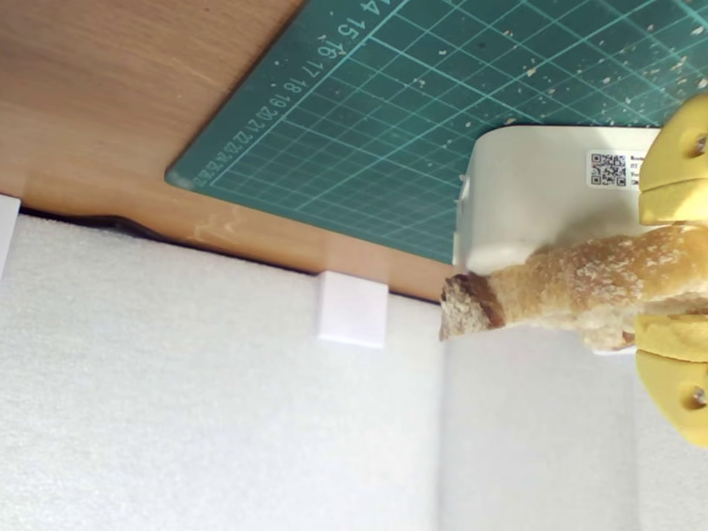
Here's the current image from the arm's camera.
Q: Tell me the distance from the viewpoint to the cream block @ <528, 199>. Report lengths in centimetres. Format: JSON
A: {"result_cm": 23.0}
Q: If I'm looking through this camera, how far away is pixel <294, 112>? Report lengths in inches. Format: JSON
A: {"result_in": 9.7}
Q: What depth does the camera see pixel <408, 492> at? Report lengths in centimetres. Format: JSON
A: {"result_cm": 54.4}
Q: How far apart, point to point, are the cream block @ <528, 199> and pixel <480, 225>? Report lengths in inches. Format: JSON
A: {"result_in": 0.9}
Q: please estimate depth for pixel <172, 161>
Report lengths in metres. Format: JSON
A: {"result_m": 0.316}
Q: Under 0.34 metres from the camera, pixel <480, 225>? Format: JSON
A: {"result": true}
